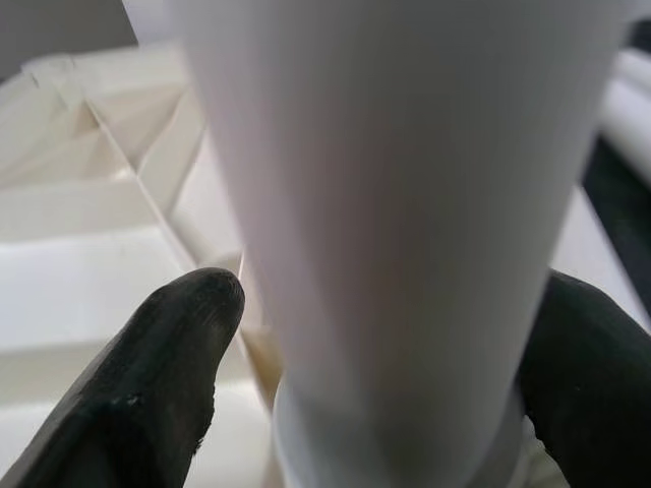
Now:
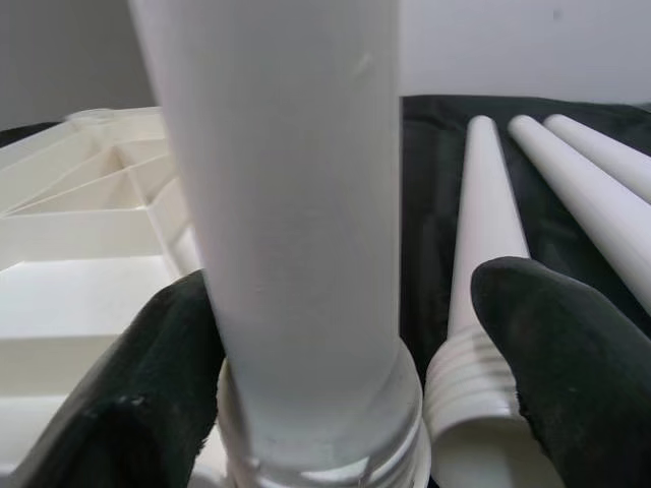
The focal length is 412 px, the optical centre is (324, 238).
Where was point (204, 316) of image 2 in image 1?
on the gripper
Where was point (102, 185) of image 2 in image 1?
[76, 149]
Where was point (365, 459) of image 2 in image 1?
out of view
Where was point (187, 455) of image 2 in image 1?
on the gripper
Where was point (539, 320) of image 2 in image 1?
on the gripper
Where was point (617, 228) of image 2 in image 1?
out of view
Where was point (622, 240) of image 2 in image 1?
out of view
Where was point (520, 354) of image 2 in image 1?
on the gripper
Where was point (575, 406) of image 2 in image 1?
on the gripper
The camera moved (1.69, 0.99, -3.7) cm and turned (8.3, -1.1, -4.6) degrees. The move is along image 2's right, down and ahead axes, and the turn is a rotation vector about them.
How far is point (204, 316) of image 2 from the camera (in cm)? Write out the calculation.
Match in image 1: it moves with the camera, so can't triangulate
Depth by eye ~ 7.3 cm
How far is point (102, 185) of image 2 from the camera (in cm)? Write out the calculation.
Match in image 1: (76, 149)
Lens distortion: small
Corrected for the turn = (76, 149) rotated by (-8.3, 1.1, 4.6) degrees = (98, 192)
Parallax in y = 192 - 185 = 7 px, too small to triangulate
Depth by eye ~ 31.8 cm
